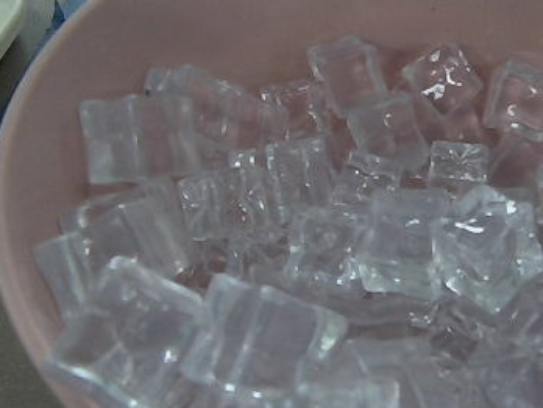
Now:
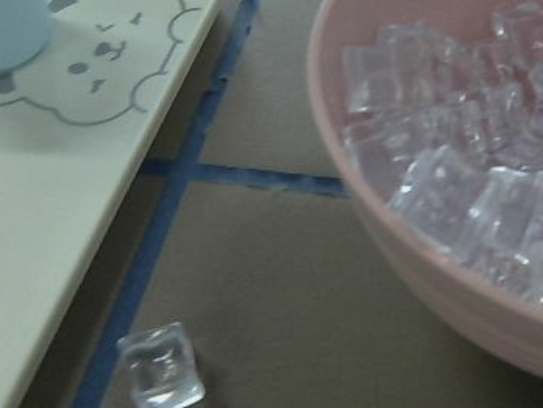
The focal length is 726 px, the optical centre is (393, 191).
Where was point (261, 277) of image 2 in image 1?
[15, 376]
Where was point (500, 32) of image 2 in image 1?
[315, 71]
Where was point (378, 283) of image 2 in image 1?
hidden
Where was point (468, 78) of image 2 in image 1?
[267, 131]
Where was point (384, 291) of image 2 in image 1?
hidden
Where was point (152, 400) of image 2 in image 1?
out of view
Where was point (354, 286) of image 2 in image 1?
hidden
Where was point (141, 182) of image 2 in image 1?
out of view
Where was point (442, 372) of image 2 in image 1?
out of view
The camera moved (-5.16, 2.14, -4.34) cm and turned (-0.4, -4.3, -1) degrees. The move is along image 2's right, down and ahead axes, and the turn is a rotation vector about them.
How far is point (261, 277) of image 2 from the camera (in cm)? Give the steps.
Match in image 1: (15, 376)
Lens distortion: small
Corrected for the turn = (15, 376) rotated by (0.4, 4.3, 1) degrees = (79, 358)
Shift in x = 79 - 261 = -182 px
Pixels from centre = 79 - 393 = -314 px
Depth = (focal length * move right - pixels from centre * move ahead) / shift = (726 * (-5.16) - (-314) * (-4.34)) / (-182) = (-3746.16 - 1362.76) / (-182) = -5108.92 / (-182) = 28.1 cm
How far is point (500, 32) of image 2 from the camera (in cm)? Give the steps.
Match in image 1: (315, 71)
Lens distortion: small
Corrected for the turn = (315, 71) rotated by (0.4, 4.3, 1) degrees = (372, 66)
Shift in x = 372 - 500 = -128 px
Pixels from centre = 372 - 393 = -21 px
Depth = (focal length * move right - pixels from centre * move ahead) / shift = (726 * (-5.16) - (-21) * (-4.34)) / (-128) = (-3746.16 - 91.14) / (-128) = -3837.3 / (-128) = 30.0 cm
